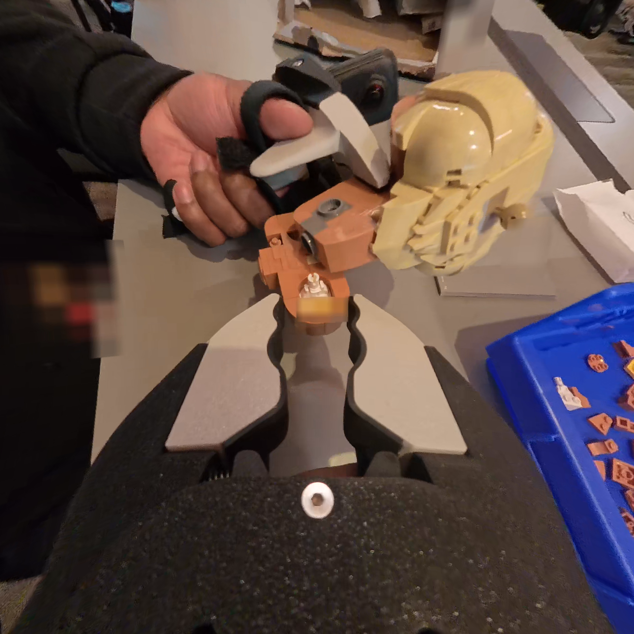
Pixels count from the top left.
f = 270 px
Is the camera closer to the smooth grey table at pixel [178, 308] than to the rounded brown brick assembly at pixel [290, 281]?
No.

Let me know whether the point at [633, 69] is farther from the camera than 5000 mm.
No.

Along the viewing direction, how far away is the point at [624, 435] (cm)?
Approx. 21.4 cm.

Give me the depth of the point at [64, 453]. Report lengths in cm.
Approx. 22.9 cm.

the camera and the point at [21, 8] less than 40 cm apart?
Yes.

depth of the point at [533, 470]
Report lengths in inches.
Approx. 2.3 in.

